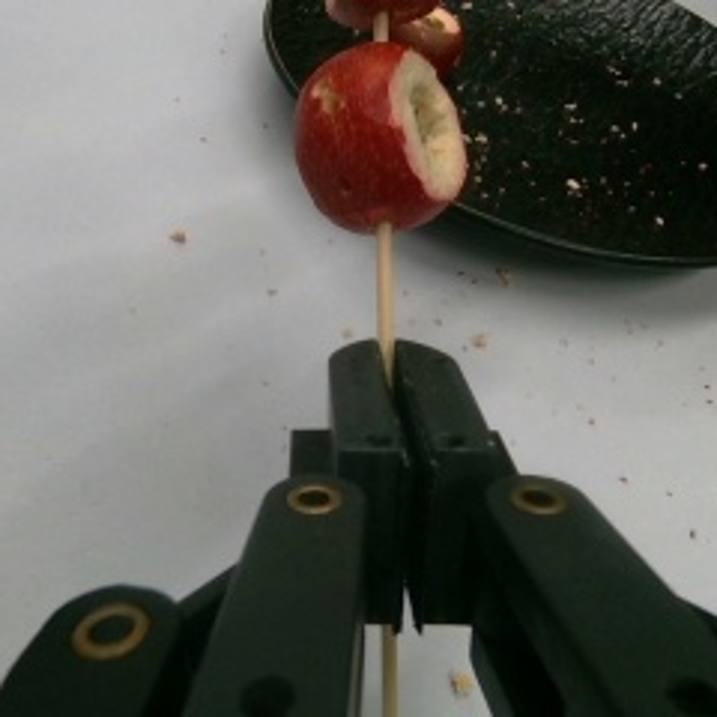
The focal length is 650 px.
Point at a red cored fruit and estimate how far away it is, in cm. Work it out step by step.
Pixel: (377, 147)
Endpoints: (380, 43), (380, 222)
Span in the image = 222 - 43 = 179 px
True span ~ 2.4 cm
Depth = focal length * true span / span in the image = 650 * 2.4 / 179 = 8.7 cm
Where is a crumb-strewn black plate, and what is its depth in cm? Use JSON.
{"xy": [652, 159], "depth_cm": 23.2}
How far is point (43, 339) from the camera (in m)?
0.158
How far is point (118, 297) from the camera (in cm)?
16.9
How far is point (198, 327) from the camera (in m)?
0.168
